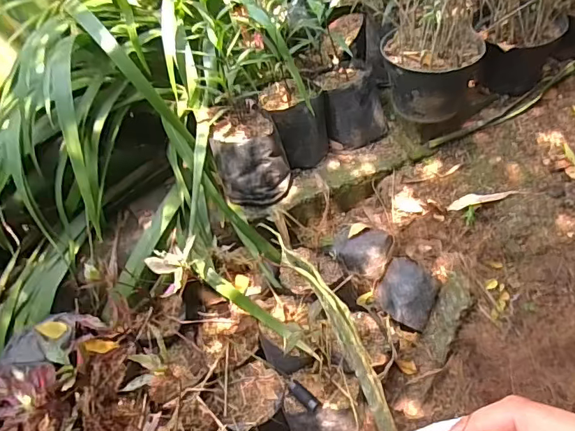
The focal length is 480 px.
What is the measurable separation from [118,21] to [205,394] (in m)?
0.661

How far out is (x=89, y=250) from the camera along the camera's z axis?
2.699 feet

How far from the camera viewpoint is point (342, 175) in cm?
92.5

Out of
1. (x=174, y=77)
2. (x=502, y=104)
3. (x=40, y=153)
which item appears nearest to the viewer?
(x=40, y=153)

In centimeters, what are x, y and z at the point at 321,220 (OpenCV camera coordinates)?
(6.7, 1.0, 93.2)

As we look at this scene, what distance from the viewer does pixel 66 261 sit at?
81.2cm

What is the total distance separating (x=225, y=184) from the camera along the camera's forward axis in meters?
0.867

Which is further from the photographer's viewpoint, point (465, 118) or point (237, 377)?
point (465, 118)

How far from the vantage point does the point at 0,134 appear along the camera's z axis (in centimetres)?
76.0

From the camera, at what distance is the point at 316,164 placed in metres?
0.953

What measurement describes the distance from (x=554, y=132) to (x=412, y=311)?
0.466 meters

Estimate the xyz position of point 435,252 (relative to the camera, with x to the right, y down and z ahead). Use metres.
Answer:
(0.269, 0.068, 0.846)

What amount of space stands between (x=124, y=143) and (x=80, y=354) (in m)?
0.450

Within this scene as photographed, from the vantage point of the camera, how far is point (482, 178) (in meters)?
0.865

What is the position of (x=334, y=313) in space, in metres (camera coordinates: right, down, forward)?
(0.038, 0.078, 0.377)

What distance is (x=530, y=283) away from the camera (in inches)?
30.22

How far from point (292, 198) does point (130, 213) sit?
300 millimetres

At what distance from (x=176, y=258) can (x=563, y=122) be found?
77.5 centimetres

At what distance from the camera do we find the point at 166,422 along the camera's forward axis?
758 millimetres

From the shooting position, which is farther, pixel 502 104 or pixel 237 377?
pixel 502 104

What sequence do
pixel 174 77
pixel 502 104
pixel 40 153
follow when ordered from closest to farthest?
pixel 40 153 → pixel 174 77 → pixel 502 104

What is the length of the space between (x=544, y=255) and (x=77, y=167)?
72.0cm
